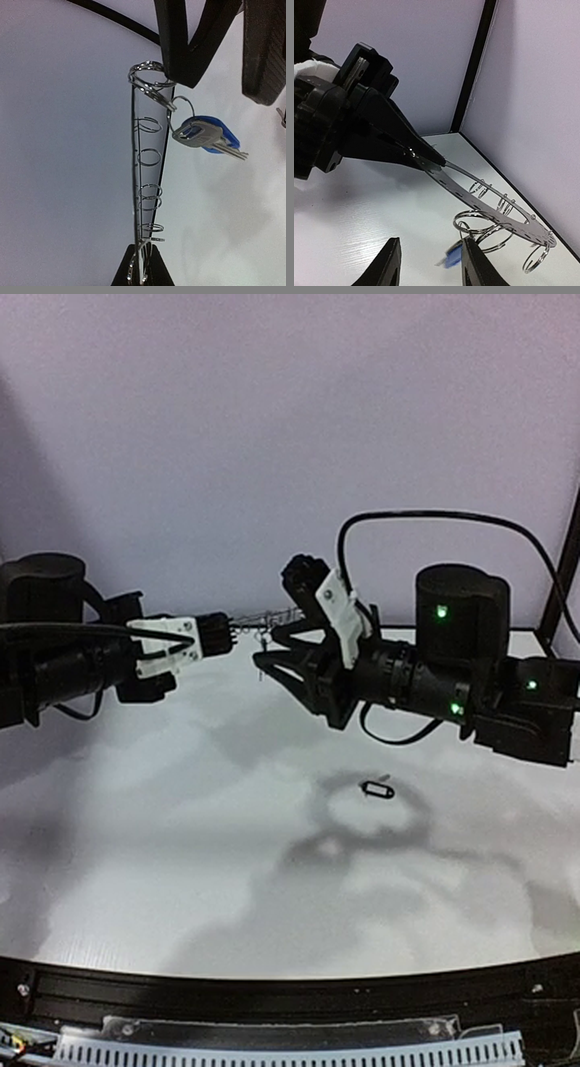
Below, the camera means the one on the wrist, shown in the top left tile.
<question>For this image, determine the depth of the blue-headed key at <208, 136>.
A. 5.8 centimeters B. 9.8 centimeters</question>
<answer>B</answer>
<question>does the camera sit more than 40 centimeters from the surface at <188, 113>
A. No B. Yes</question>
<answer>B</answer>
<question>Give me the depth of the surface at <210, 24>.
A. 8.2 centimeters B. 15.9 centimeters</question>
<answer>A</answer>
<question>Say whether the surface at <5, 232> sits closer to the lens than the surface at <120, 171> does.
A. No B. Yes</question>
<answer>B</answer>
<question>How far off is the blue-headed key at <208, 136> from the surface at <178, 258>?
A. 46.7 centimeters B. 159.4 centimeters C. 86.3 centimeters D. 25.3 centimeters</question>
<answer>A</answer>
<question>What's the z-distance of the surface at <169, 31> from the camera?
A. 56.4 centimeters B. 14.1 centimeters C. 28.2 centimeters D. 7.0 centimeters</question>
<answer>D</answer>
